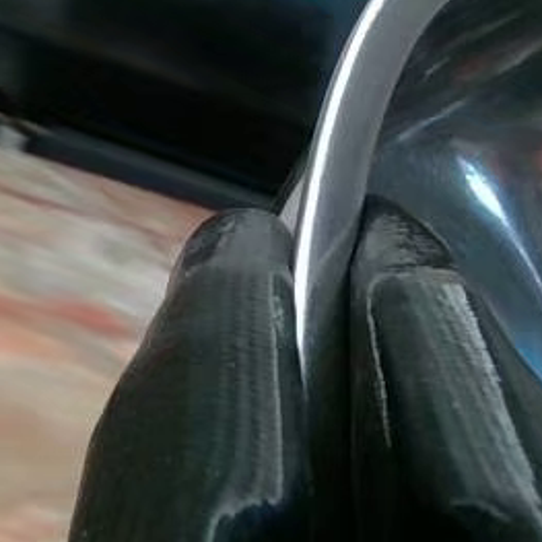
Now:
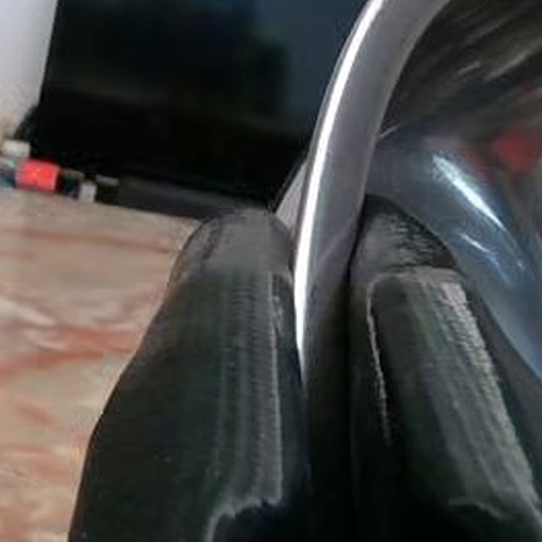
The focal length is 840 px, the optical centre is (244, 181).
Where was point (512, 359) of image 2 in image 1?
on the gripper
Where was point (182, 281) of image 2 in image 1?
on the gripper
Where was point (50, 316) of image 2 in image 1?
out of view
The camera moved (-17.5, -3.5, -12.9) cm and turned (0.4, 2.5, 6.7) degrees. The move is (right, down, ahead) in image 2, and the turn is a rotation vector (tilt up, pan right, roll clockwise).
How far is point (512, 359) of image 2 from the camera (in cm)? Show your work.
Match in image 1: it moves with the camera, so can't triangulate
Estimated depth ≈ 6.7 cm
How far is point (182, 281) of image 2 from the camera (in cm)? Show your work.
Match in image 1: it moves with the camera, so can't triangulate
Estimated depth ≈ 7.6 cm
